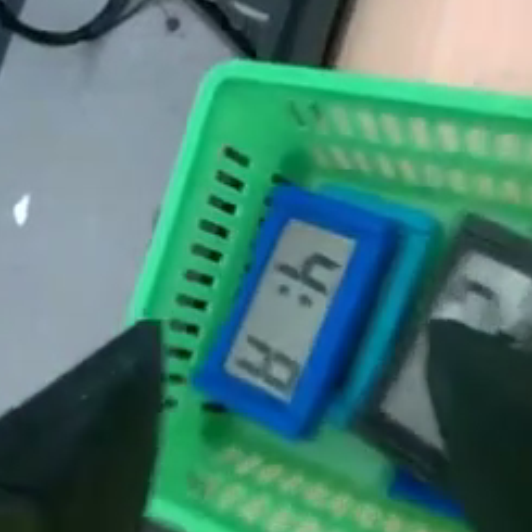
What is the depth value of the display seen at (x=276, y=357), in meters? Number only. 0.183
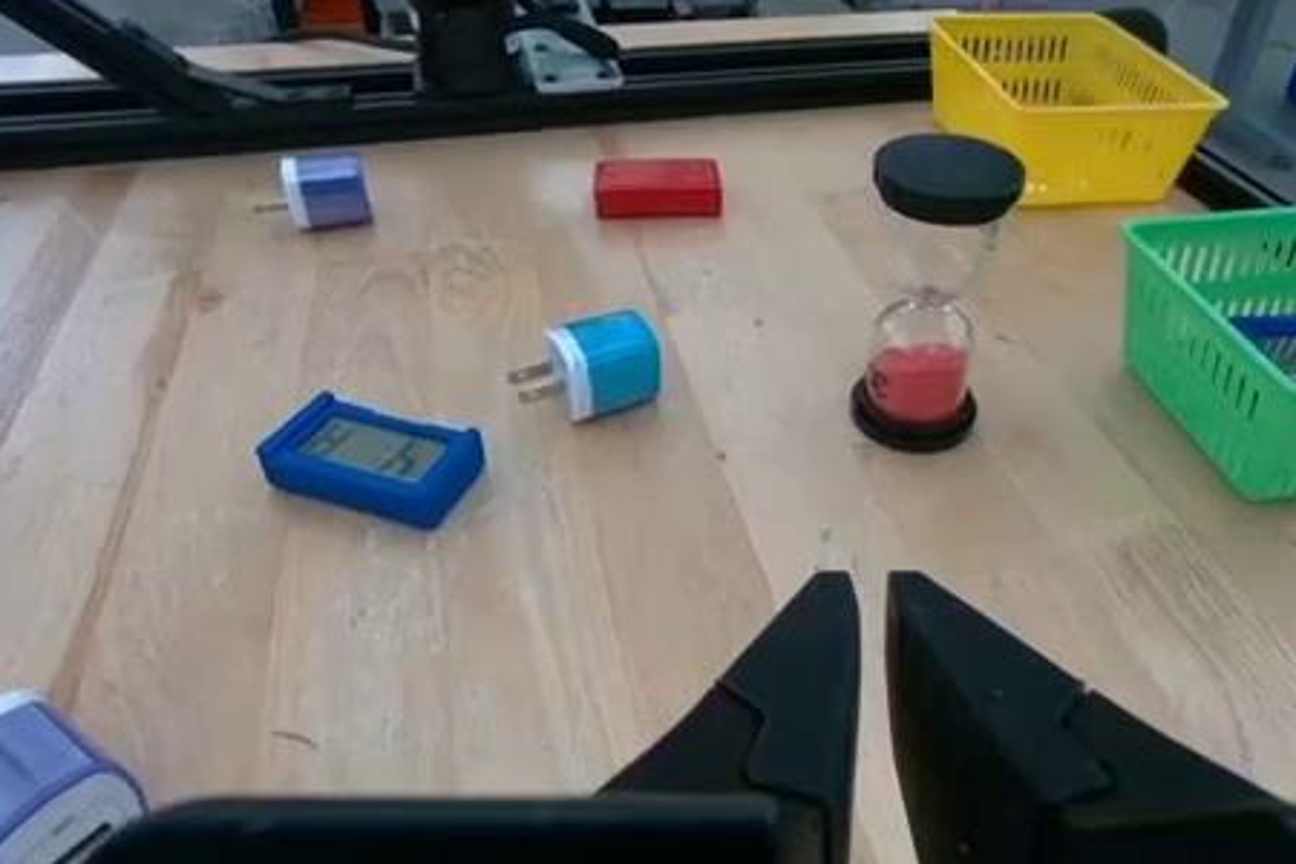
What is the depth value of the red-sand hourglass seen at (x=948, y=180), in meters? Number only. 0.279
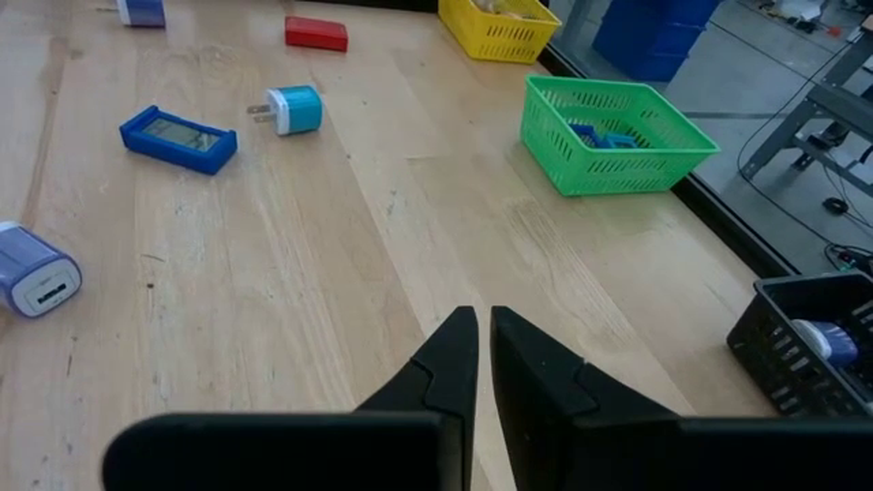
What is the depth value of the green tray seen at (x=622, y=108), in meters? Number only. 0.449
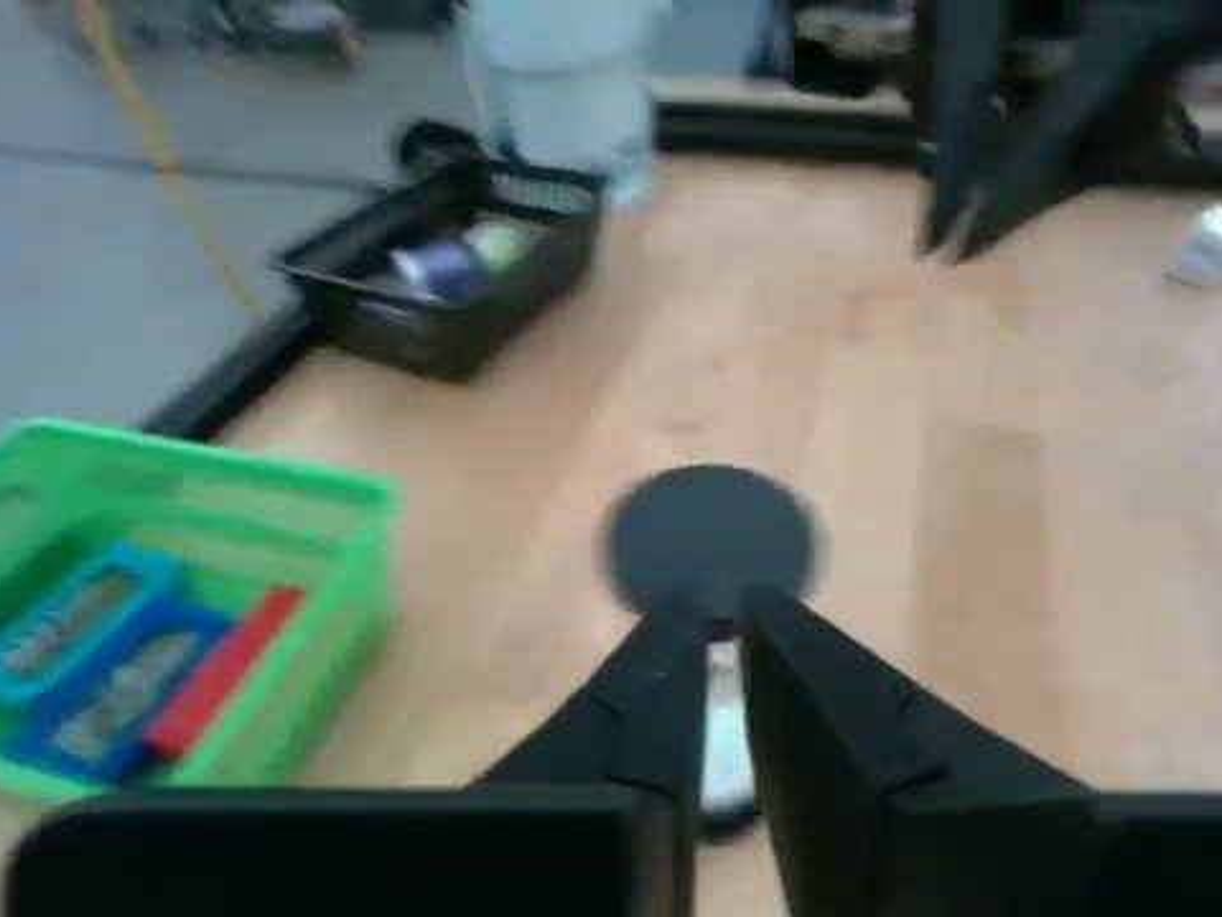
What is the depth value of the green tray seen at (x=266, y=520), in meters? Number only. 0.274
